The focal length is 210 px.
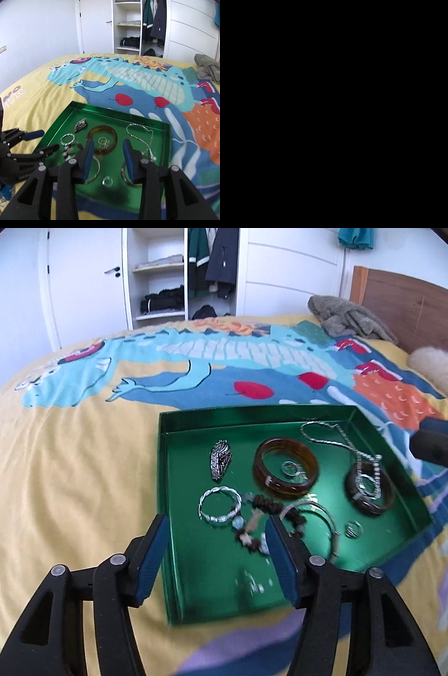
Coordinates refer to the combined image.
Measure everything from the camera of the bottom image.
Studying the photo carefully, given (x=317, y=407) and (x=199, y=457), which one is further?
(x=317, y=407)

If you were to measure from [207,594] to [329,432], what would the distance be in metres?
0.267

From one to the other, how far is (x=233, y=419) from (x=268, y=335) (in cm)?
52.6

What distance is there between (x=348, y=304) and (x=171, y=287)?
4.876 feet

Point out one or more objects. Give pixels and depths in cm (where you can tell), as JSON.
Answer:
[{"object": "silver chain necklace", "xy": [340, 442]}, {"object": "shiny green metal tray", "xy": [178, 573], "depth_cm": 15.1}, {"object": "amber plastic bangle", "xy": [286, 470]}, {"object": "dark beaded bracelet", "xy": [268, 514]}, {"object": "beaded silver brooch", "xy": [221, 459], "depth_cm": 22.3}, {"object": "twisted silver bangle", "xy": [220, 506]}]

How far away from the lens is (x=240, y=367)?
406mm

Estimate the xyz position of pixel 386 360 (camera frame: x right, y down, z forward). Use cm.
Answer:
(47.5, -27.5, 44.2)

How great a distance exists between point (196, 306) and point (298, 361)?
1.285 metres

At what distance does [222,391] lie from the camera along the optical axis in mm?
337

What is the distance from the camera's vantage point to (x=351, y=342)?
545 millimetres

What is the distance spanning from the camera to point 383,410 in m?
0.308

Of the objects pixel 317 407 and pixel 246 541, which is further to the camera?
pixel 317 407

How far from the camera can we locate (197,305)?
1.325 metres

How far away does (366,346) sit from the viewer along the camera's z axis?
19.95 inches

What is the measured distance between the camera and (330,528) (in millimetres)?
185

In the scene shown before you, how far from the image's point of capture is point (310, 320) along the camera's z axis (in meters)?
0.786

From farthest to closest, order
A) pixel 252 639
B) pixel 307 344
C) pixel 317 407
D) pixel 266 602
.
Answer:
pixel 307 344 → pixel 317 407 → pixel 266 602 → pixel 252 639

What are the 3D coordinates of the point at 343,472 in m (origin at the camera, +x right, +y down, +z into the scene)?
(0.150, 0.024, 0.237)
